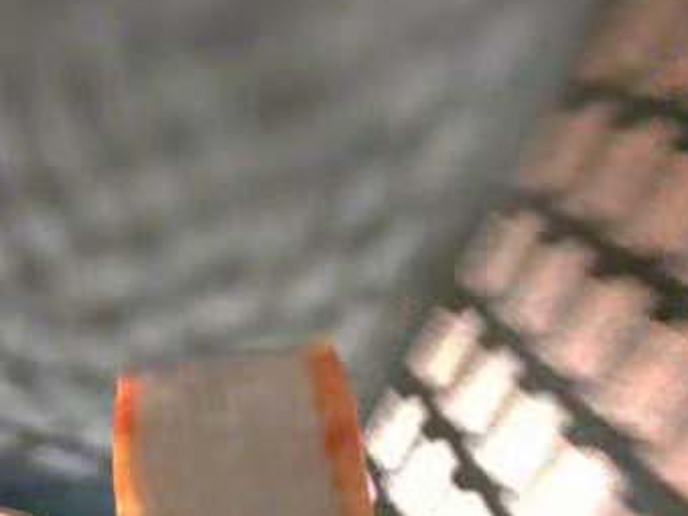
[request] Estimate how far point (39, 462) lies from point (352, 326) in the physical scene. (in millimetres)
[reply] 131 mm
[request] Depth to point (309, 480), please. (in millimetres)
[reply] 74 mm
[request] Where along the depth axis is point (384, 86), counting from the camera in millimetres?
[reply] 216 mm
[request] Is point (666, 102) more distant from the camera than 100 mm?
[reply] Yes
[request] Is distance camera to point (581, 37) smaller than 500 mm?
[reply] Yes
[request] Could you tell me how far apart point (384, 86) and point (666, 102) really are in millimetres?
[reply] 80 mm
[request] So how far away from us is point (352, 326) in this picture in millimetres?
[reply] 246 mm
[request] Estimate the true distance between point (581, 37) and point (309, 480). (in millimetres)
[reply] 186 mm
